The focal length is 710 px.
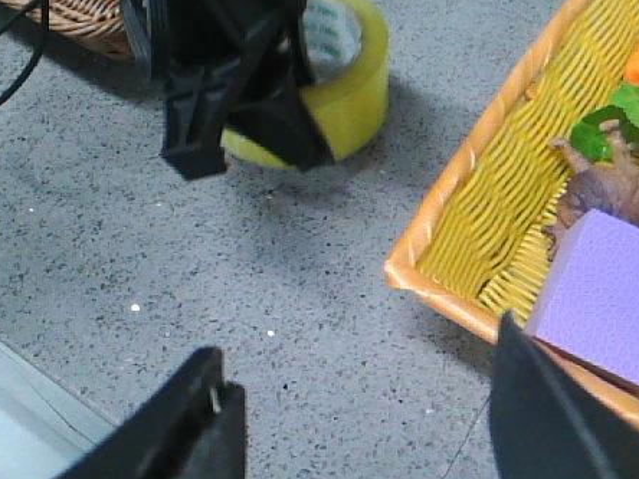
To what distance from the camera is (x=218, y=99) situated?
0.937ft

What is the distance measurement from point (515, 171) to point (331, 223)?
106 mm

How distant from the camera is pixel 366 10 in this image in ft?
1.28

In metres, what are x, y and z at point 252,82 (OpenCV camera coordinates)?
(-0.030, -0.070, 0.312)

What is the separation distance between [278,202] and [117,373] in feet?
0.42

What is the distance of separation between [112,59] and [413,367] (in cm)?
29.3

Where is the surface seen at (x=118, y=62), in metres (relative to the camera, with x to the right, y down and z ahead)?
(-0.136, -0.120, 0.481)

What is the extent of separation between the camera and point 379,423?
339 millimetres

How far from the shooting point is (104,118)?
1.488 ft

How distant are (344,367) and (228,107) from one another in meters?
0.14

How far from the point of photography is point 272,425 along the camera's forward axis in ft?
1.12

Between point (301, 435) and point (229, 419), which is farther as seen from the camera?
point (301, 435)

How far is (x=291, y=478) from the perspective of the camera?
32.7 cm

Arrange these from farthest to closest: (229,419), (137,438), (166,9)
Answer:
(166,9)
(229,419)
(137,438)

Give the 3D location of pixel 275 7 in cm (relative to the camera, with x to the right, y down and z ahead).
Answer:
(-1.9, -9.9, 30.0)

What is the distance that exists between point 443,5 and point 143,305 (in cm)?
30.3

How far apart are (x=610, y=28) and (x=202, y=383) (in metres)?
0.41

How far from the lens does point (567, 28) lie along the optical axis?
1.316 feet

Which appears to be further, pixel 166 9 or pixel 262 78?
pixel 262 78

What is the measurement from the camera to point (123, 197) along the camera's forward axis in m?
0.42

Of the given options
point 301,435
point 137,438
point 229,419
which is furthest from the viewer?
point 301,435

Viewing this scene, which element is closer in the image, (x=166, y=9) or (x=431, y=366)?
(x=166, y=9)

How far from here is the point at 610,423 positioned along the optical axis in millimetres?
84
